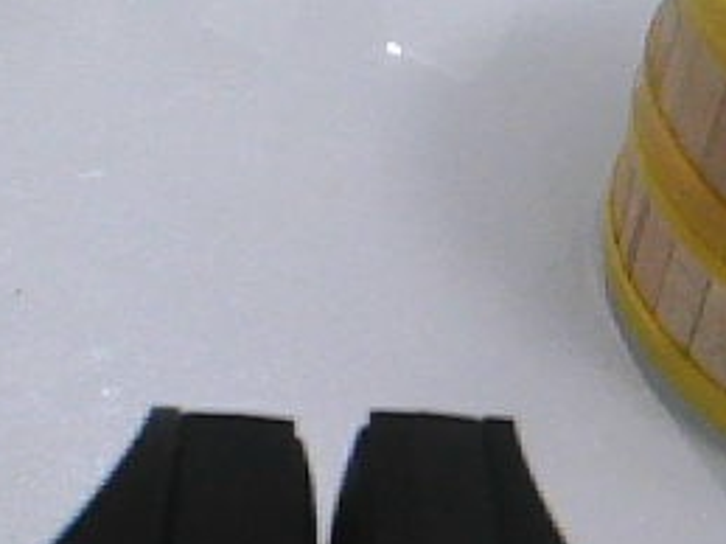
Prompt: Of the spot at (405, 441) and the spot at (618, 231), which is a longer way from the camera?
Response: spot at (618, 231)

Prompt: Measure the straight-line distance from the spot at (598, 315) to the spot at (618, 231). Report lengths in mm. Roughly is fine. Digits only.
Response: 29

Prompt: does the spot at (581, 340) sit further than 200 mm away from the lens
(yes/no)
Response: yes

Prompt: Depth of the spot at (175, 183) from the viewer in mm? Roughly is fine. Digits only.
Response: 504

